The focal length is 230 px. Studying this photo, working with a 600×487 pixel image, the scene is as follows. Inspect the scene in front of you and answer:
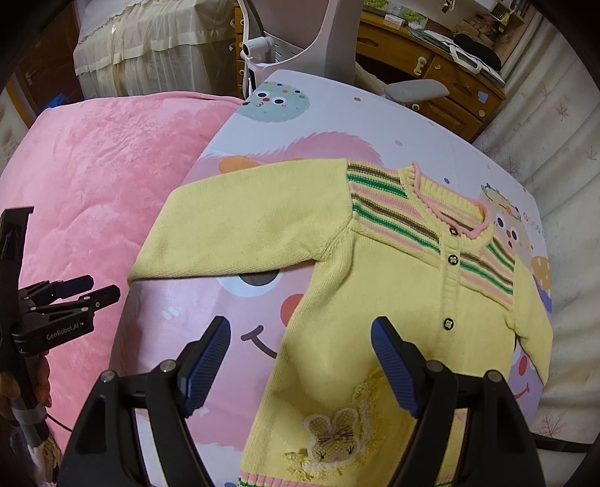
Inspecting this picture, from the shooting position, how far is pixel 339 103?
30.4 centimetres

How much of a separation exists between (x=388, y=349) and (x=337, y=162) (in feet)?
0.70

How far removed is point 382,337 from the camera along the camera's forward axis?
10.1cm

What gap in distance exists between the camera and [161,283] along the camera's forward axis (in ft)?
0.63

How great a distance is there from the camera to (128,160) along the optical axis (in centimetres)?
37.2

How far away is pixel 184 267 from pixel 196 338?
68 millimetres

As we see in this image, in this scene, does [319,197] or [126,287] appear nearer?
[319,197]

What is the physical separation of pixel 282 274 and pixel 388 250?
108mm

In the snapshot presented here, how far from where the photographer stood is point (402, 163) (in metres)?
0.28

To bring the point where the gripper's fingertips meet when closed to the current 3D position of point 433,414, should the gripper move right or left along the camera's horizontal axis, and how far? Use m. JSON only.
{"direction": "right", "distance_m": 0.040}

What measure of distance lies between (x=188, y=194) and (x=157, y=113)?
1.444 feet

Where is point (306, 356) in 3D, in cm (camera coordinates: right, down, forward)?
(0.5, 8.3, 18.0)

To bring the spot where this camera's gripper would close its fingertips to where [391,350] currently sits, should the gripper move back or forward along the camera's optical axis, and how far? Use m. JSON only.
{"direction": "back", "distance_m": 0.040}

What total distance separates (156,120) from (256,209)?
467 millimetres

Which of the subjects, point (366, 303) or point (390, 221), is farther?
point (390, 221)

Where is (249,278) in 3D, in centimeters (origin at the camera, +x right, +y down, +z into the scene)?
(-4.7, 1.9, 20.5)

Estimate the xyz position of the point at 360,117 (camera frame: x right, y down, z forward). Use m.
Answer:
(0.093, -0.218, 0.298)

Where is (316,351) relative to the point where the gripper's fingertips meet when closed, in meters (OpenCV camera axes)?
(0.012, 0.042, 0.053)

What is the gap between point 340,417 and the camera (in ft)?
0.54

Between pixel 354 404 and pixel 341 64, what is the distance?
529 millimetres

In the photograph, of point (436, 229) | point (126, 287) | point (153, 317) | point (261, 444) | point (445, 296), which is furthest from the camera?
point (126, 287)

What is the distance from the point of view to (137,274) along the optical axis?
0.627 feet

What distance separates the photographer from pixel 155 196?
362 millimetres

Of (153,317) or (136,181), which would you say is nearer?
(153,317)

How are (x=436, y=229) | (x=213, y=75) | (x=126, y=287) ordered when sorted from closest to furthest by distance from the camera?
(x=436, y=229), (x=126, y=287), (x=213, y=75)

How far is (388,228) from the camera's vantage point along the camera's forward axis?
0.741ft

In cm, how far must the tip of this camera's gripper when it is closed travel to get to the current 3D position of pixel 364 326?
8.9
